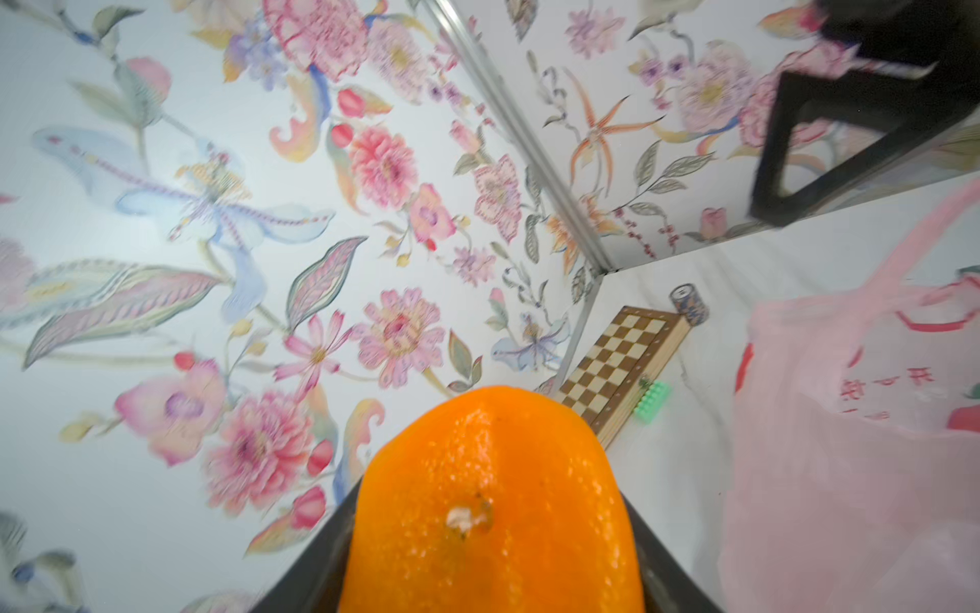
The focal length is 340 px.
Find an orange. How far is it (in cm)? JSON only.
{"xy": [491, 520], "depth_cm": 6.3}
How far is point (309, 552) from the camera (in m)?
0.063
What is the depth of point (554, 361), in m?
0.731
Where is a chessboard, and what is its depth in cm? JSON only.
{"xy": [620, 364], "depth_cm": 54.6}
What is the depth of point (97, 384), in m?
0.323
